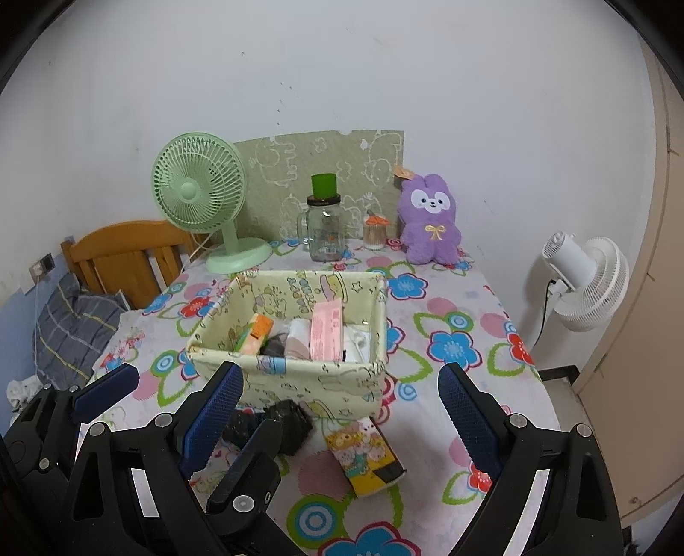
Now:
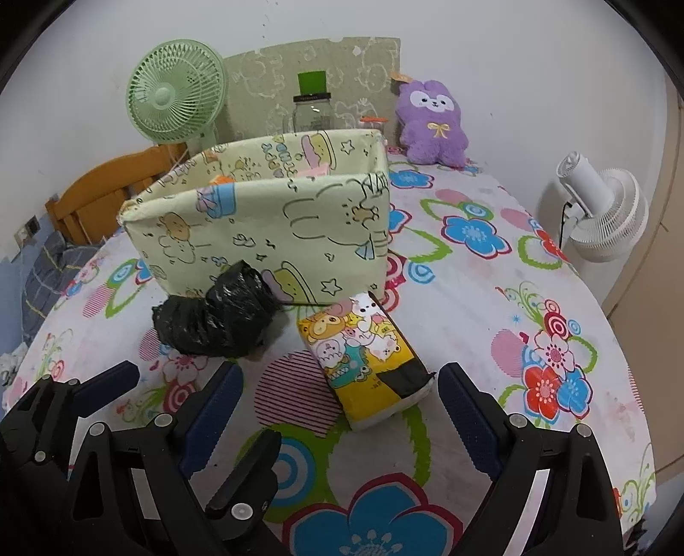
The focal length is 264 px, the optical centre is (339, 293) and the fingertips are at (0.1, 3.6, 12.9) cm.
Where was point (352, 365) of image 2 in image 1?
[359, 465]
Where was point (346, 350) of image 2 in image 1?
[355, 456]
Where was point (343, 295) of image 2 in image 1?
[353, 417]
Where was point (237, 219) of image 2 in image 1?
[286, 377]
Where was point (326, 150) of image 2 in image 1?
[340, 288]
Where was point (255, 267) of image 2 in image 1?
[295, 401]
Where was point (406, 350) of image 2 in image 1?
[390, 456]
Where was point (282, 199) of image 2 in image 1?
[318, 374]
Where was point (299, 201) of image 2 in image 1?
[329, 376]
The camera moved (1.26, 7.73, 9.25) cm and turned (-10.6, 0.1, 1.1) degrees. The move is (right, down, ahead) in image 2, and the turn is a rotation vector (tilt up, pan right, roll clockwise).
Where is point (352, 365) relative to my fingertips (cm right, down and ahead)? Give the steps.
In image 1: (359, 465)
Lens distortion: too large to triangulate
Depth ≈ 13.1 cm
Right of the camera = (x − centre x) × depth / focal length = (352 − 339) × 13.1 / 264 = 0.6 cm
Down from the camera = (y − centre y) × depth / focal length = (365 − 293) × 13.1 / 264 = 3.6 cm
Offset = (right, down, depth) − fingertips = (0.6, 3.6, 13.1) − (0.1, 3.6, 12.9) = (0.5, 0.0, 0.2) cm
Between the fingers? yes
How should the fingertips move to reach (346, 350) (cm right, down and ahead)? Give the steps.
In image 1: (355, 456)
Lens distortion: too large to triangulate
Depth ≈ 13.8 cm
Right of the camera = (x − centre x) × depth / focal length = (346 − 339) × 13.8 / 264 = 0.4 cm
Down from the camera = (y − centre y) × depth / focal length = (350 − 293) × 13.8 / 264 = 3.0 cm
Offset = (right, down, depth) − fingertips = (0.4, 3.0, 13.8) − (0.1, 3.6, 12.9) = (0.3, -0.6, 0.9) cm
Between the fingers? maybe
